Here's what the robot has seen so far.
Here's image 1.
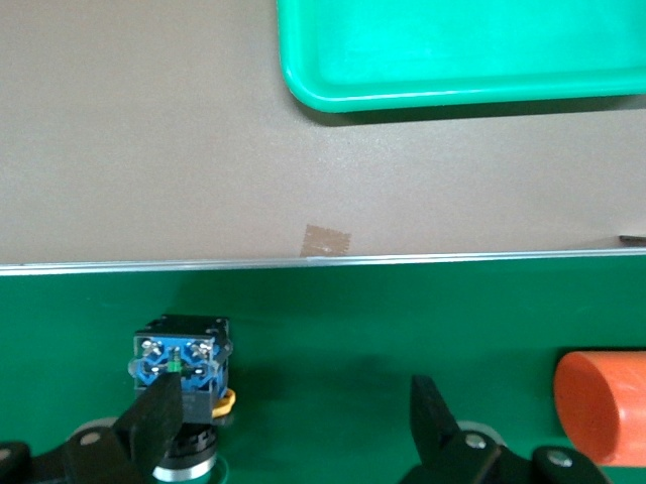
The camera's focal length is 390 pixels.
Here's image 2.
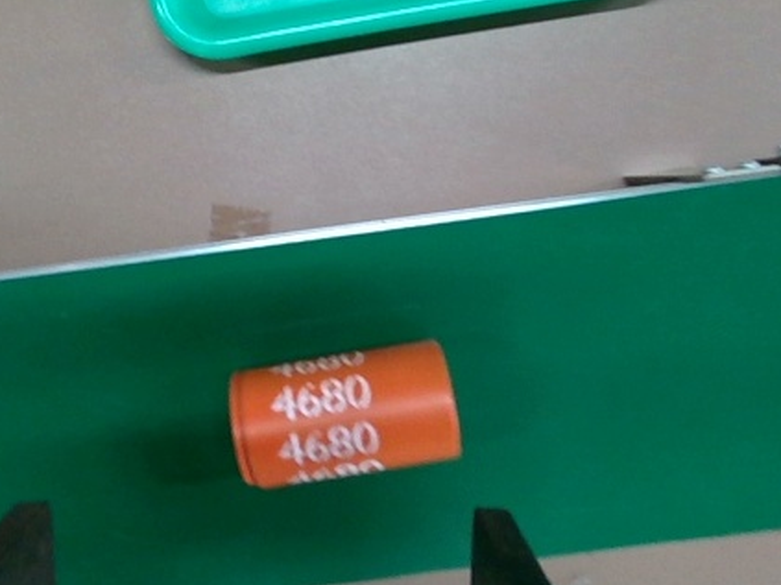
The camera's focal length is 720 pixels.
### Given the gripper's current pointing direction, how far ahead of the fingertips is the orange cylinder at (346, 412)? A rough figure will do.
7 cm

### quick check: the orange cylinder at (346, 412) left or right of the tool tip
right

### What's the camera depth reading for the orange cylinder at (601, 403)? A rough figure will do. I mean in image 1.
16 cm

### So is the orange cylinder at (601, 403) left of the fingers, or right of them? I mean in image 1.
right

